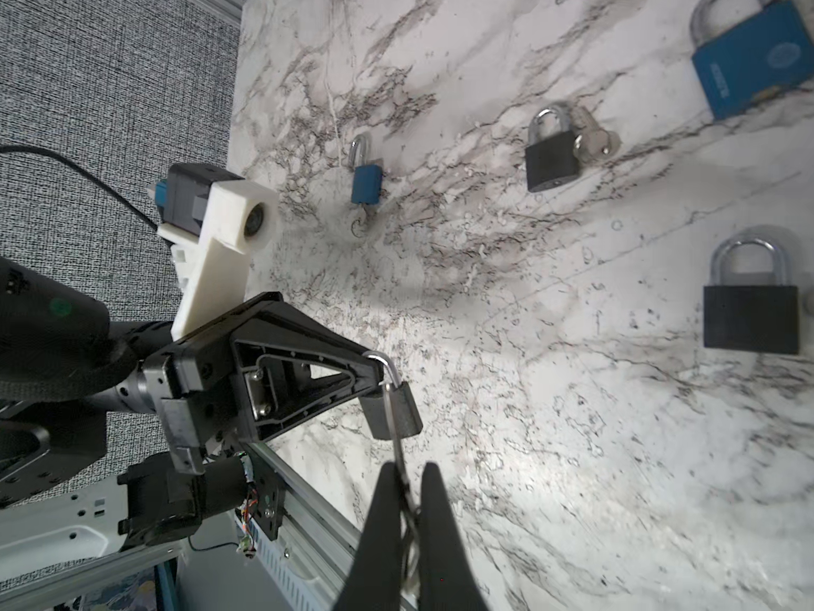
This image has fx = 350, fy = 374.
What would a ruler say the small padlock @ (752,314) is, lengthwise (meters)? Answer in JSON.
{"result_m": 0.050}
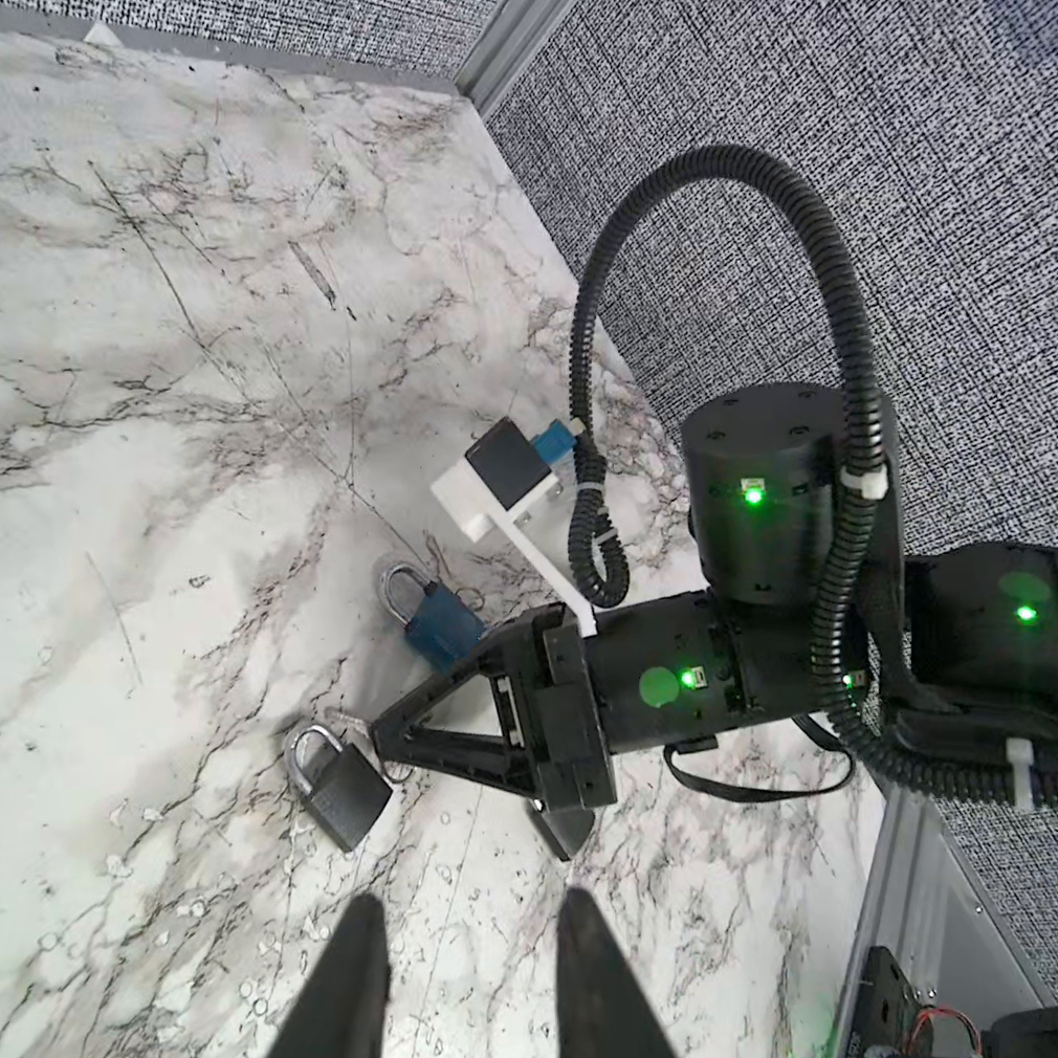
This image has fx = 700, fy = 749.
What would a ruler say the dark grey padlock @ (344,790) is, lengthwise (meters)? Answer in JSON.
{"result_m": 0.051}
